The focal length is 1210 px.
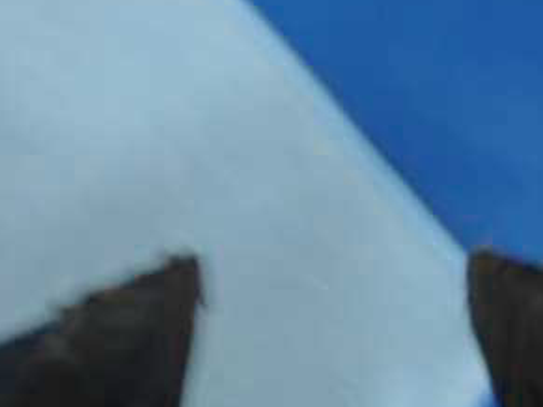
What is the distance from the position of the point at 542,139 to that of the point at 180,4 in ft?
0.32

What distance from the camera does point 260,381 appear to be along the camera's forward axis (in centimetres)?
27.4

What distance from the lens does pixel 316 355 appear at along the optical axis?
0.28m

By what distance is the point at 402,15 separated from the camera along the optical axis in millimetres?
311

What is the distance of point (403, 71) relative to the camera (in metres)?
0.30

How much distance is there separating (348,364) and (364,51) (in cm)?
8.1

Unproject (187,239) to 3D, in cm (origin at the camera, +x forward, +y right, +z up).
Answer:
(28.5, -2.0, -0.9)

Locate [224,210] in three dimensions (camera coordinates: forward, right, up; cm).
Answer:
(28.9, -1.1, -0.2)

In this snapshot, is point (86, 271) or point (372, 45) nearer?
point (86, 271)

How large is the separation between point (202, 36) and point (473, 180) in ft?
0.25

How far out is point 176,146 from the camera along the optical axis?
29.4 cm

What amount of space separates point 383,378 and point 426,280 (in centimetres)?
2.6

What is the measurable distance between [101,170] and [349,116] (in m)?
0.06

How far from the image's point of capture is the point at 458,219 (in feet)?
0.95

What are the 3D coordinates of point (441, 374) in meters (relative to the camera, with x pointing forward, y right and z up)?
(0.277, 0.039, -0.039)

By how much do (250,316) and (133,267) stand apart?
3.0 centimetres

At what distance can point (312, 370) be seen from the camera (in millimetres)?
275

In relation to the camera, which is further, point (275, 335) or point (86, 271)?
point (275, 335)

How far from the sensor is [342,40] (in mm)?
307

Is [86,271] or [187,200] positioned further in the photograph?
[187,200]

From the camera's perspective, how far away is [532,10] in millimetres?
314
